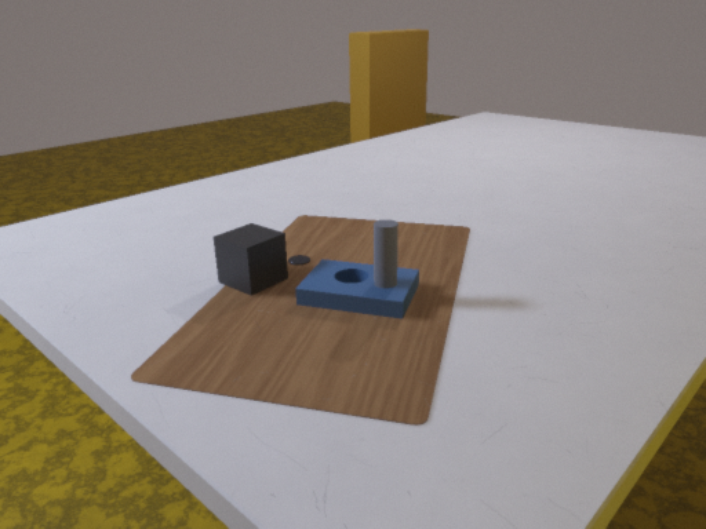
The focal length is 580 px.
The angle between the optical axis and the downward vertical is 66 degrees.
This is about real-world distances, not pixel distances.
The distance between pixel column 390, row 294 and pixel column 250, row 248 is 15 centimetres.
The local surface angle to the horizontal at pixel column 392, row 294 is 3 degrees.
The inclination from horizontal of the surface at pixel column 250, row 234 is 0 degrees.
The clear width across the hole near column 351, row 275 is 4 centimetres.
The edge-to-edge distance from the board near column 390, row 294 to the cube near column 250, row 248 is 3 centimetres.
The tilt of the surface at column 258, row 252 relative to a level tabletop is 89 degrees.
